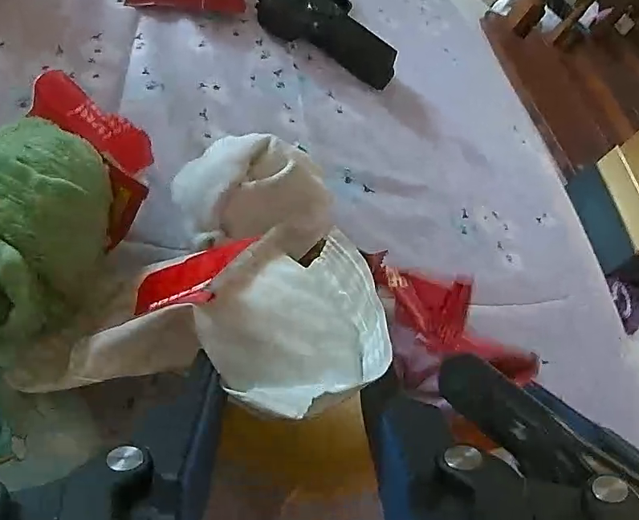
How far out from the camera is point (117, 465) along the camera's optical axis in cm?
7.3

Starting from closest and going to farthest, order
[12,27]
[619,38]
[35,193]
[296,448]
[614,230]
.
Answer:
[35,193]
[296,448]
[12,27]
[614,230]
[619,38]

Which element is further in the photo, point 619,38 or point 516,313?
point 619,38

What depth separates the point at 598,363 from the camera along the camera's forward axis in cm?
31.8

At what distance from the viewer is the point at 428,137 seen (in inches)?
14.12

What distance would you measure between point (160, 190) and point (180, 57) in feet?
0.358

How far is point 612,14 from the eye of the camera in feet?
8.345

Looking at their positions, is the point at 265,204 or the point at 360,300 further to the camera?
the point at 265,204

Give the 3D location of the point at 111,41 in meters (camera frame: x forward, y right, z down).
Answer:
(0.270, -0.131, -0.138)

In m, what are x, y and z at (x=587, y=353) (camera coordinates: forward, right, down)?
(0.317, 0.195, 0.069)

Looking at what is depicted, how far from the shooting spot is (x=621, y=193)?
1.785 m

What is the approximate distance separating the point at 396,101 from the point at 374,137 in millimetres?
58

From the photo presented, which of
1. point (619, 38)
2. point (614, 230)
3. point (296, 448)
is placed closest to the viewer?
point (296, 448)

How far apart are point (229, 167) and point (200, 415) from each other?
0.099 metres

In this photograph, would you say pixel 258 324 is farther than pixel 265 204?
No

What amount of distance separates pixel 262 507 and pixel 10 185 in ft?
0.500

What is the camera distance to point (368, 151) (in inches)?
12.58

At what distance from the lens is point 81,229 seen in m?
0.144

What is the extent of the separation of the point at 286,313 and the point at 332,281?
0.047 ft

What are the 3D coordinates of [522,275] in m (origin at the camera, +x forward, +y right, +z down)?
(0.327, 0.143, 0.012)

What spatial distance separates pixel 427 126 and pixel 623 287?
1.915 m

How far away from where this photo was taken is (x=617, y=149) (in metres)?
1.808

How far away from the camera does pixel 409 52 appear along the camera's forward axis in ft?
1.375
